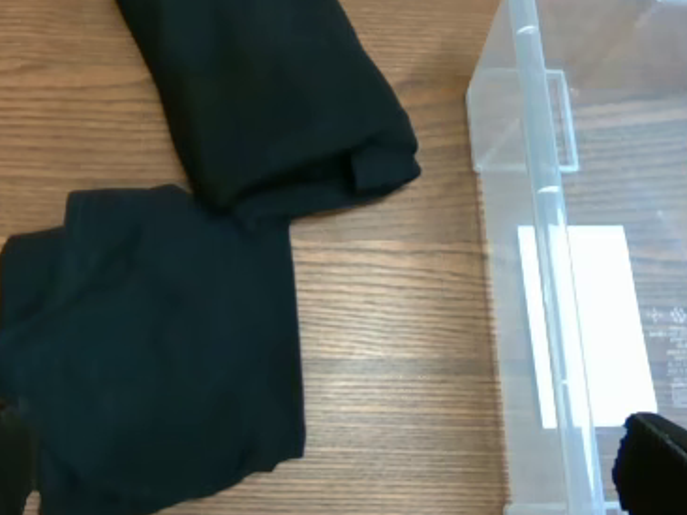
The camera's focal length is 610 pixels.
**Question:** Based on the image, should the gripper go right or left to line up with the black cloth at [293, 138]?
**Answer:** left

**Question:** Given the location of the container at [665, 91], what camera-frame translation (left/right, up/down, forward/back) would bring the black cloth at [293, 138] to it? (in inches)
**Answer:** right 10.3 inches / up 1.8 inches / forward 3.8 inches

